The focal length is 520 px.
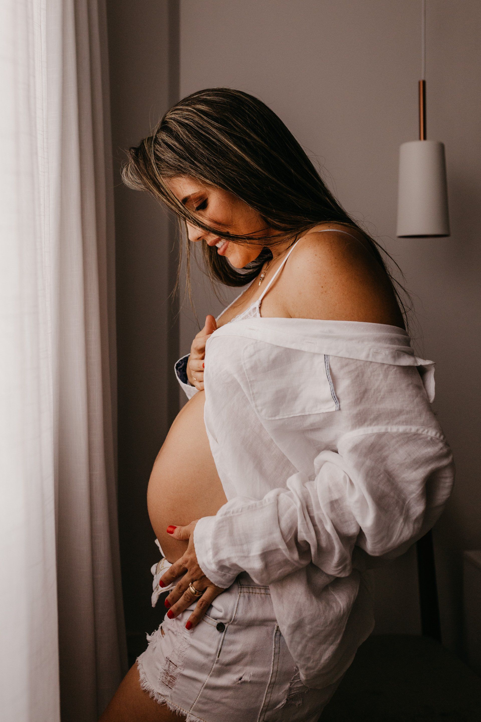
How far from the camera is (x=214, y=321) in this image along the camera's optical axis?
40.7 inches

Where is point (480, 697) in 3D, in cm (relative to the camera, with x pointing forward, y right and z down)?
(128, 59, 83)

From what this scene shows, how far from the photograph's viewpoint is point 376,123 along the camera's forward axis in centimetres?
167

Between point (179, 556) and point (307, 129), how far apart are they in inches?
54.0

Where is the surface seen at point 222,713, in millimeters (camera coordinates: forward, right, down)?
(754, -26, 514)

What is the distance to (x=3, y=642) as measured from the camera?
0.65 metres

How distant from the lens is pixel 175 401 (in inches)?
68.5

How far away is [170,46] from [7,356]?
1374 mm

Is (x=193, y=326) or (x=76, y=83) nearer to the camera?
(x=76, y=83)

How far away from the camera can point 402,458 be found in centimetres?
69

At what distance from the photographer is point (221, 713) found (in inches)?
29.7

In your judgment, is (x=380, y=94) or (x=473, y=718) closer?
(x=473, y=718)

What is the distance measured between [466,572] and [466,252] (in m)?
1.06

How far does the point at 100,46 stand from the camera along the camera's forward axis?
1.34 m

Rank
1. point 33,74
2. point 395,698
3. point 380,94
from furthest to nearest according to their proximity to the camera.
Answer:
point 380,94 → point 395,698 → point 33,74

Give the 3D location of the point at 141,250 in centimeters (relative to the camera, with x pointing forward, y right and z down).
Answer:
(168, -32, -36)

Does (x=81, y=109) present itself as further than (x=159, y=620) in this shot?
No

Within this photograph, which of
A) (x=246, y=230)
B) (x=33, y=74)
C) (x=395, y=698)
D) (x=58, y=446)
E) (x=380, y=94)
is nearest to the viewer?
(x=33, y=74)

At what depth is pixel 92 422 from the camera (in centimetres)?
119

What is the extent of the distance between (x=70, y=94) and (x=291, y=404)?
83cm

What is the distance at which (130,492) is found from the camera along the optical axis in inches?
68.2

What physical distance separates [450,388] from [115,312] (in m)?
1.16

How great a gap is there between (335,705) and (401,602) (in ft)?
2.06
